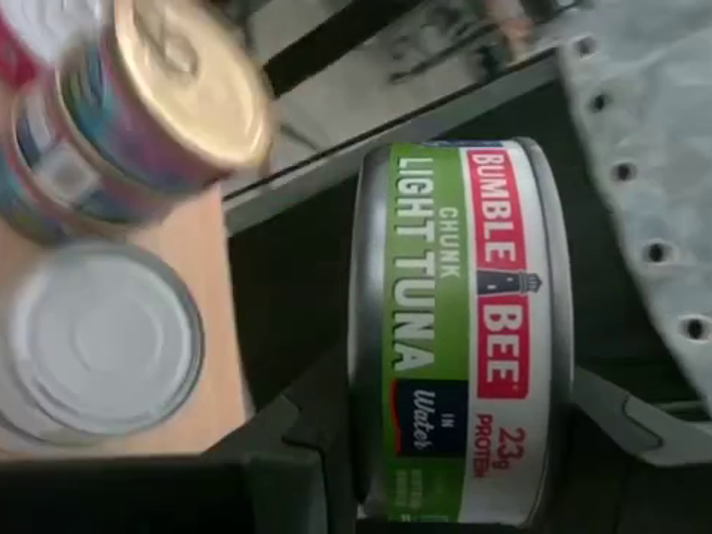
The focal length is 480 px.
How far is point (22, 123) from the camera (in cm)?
20.5
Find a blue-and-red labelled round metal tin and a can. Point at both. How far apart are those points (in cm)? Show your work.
Blue-and-red labelled round metal tin: pixel (114, 123), depth ≈ 18.7 cm
Can: pixel (462, 279), depth ≈ 7.4 cm
Difference across the image ≈ 13.3 cm
Depth difference = 18.7 - 7.4 = 11.3 cm
Distance = √(difference across the image² + depth difference²) = √(13.3² + 11.3²) = 17.5 cm
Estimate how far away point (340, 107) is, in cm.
302.8
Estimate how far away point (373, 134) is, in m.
1.367
